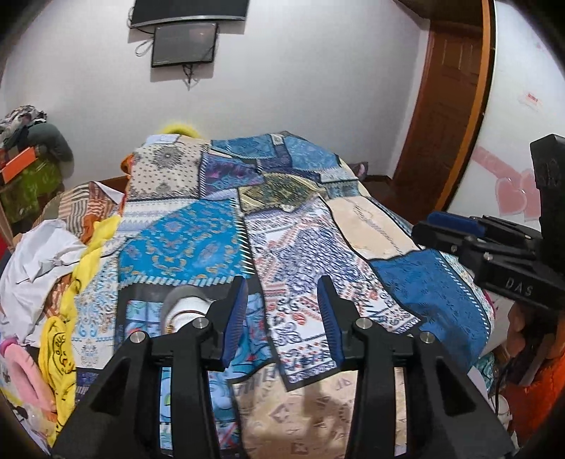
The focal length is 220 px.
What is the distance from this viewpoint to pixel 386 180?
223.5 cm

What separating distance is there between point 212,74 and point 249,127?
1.583 feet

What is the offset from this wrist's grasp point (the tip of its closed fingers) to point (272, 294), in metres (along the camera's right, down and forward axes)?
(-0.014, 0.051, 0.140)

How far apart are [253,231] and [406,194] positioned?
2.065 metres

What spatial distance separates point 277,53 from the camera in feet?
3.669

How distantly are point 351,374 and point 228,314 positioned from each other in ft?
0.509

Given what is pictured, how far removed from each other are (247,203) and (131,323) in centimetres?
35.9

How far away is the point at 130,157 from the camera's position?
1.812 feet

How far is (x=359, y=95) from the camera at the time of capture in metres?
1.507

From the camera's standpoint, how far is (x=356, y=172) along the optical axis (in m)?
1.671

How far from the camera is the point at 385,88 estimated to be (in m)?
1.519

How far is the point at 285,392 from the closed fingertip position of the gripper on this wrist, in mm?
114

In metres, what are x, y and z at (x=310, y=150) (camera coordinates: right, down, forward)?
(0.109, -0.307, 0.827)

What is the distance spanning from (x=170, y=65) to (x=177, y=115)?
365mm

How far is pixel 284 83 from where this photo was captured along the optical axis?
1.283m

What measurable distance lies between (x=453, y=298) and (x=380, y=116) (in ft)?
6.427

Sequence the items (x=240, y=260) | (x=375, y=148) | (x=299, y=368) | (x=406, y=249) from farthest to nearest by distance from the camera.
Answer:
(x=375, y=148) > (x=406, y=249) > (x=240, y=260) > (x=299, y=368)

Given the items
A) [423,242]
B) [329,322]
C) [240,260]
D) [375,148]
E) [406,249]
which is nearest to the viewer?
[329,322]

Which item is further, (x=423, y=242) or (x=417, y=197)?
(x=417, y=197)

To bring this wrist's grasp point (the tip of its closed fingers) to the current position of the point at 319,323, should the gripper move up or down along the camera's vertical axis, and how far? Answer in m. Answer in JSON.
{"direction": "down", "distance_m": 0.074}

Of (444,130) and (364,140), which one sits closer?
(444,130)

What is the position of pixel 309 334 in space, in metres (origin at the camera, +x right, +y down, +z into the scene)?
(0.028, 0.116, 0.214)

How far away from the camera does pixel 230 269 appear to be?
0.321m

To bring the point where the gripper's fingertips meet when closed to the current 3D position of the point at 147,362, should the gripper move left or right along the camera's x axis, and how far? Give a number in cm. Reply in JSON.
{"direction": "left", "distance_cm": 4.7}

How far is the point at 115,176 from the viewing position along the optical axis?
3.964 ft

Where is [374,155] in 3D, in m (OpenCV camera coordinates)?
(0.928, -0.737, 1.997)

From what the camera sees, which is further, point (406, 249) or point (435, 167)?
point (435, 167)
